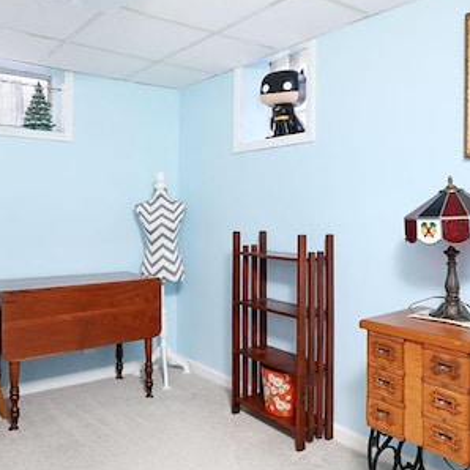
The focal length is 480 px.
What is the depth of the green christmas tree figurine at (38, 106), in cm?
321.7
